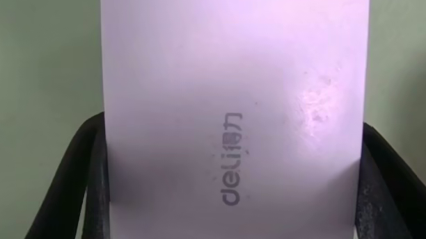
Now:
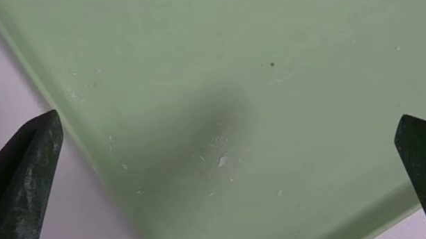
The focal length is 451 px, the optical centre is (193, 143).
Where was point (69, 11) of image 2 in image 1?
out of view
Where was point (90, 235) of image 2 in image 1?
out of view
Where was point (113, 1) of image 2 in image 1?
out of view
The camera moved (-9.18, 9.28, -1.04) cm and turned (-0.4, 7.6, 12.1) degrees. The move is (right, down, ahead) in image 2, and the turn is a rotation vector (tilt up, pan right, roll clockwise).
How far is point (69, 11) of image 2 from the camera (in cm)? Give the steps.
Match in image 1: out of view, so can't triangulate
Depth by eye ≈ 19.1 cm
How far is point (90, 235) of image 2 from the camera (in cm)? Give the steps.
Match in image 1: out of view, so can't triangulate
Depth by eye ≈ 20.4 cm
